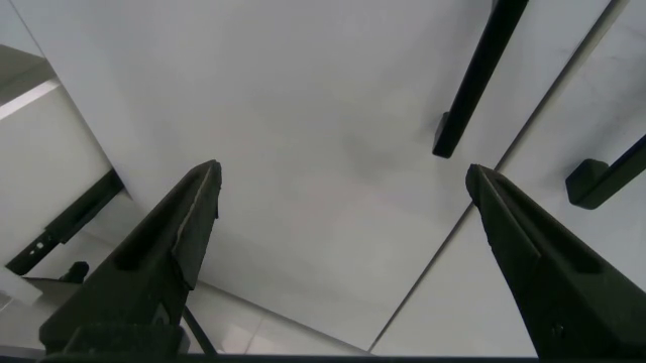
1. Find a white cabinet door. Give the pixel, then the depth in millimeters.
(x=302, y=151), 275 millimetres
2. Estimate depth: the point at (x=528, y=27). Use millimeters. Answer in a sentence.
The camera is 156 millimetres from the point at (x=528, y=27).
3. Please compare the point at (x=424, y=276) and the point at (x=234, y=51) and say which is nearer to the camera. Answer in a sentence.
It looks like the point at (x=234, y=51) is nearer.
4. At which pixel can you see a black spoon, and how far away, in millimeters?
I can't spot any black spoon.
